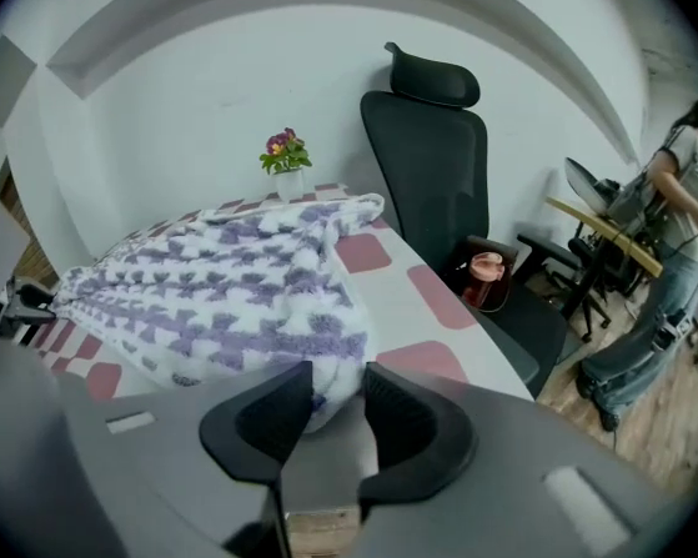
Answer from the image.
Operator: Which of the spot at (448, 197) or the spot at (401, 264) is the shorter distance from the camera?
(1) the spot at (401, 264) (2) the spot at (448, 197)
Robot: 1
Operator: From where this photo was taken, how far away is the spot at (458, 327)?
(1) 0.127 m (2) 0.212 m (3) 0.076 m
Robot: 1
Operator: Of the spot at (375, 245) and the spot at (363, 161), which has the smaller depth?
(1) the spot at (375, 245) (2) the spot at (363, 161)
Robot: 1
Operator: Determine whether the spot at (326, 144) is positioned at a distance of less than 0.8 m from the camera.
(1) Yes (2) No
Robot: 1
